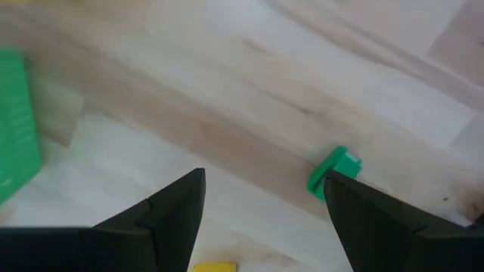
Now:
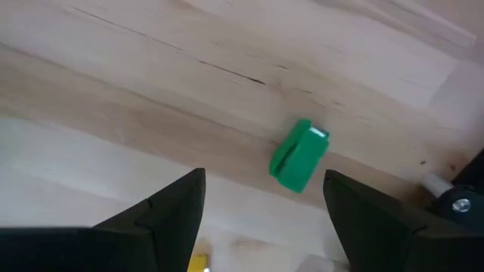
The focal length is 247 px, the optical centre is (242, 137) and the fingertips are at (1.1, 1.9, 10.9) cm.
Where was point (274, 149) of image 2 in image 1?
[312, 169]
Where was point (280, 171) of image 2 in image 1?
[316, 188]
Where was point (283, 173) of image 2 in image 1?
[319, 190]
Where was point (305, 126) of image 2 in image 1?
[341, 151]
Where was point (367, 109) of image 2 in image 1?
[396, 144]
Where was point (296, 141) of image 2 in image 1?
[333, 164]
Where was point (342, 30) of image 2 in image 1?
[376, 78]
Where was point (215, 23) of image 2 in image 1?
[278, 63]
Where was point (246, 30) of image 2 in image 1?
[301, 71]
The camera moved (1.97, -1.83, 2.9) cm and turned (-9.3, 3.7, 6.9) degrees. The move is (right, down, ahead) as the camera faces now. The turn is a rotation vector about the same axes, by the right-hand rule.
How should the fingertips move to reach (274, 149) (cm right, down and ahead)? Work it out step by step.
Same point in image 1: (312, 169)
Lens distortion: small
With the camera's turn undone = (312, 169) rotated by (9.3, -3.7, -6.9) degrees = (296, 121)
Shift in y = 121 - 149 = -28 px
Pixels from centre = 121 - 137 = -16 px
Depth = (focal length * move down - pixels from centre * move ahead) / shift = (247 * (-1.83) - (-16) * 2.9) / (-28) = (-452.01 - (-46.4)) / (-28) = -405.61 / (-28) = 14.5 cm
Right of the camera = (x - centre x) * depth / focal length = (274 - 242) * 14.5 / 247 = 1.9 cm
Down from the camera = (y - centre y) * depth / focal length = (149 - 137) * 14.5 / 247 = 0.7 cm
From the fingertips = (right, down, depth) - fingertips = (1.9, 0.7, 14.5) - (1.1, 1.9, 10.9) = (0.8, -1.2, 3.6) cm
If I closed now, would that point be between the fingertips? no
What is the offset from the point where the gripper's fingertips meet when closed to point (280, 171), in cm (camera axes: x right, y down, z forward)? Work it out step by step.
Same point in image 1: (316, 188)
Lens distortion: small
With the camera's turn undone = (316, 188) rotated by (9.3, -3.7, -6.9) degrees = (301, 139)
Shift in y = 139 - 171 = -32 px
Pixels from centre = 139 - 137 = 2 px
Depth = (focal length * move down - pixels from centre * move ahead) / shift = (247 * (-1.83) - 2 * 2.9) / (-32) = (-452.01 - 5.8) / (-32) = -457.81 / (-32) = 14.3 cm
Right of the camera = (x - centre x) * depth / focal length = (280 - 242) * 14.3 / 247 = 2.2 cm
Down from the camera = (y - centre y) * depth / focal length = (171 - 137) * 14.3 / 247 = 2.0 cm
From the fingertips = (right, down, depth) - fingertips = (2.2, 2.0, 14.3) - (1.1, 1.9, 10.9) = (1.1, 0.1, 3.4) cm
If I closed now, would that point be between the fingertips? no
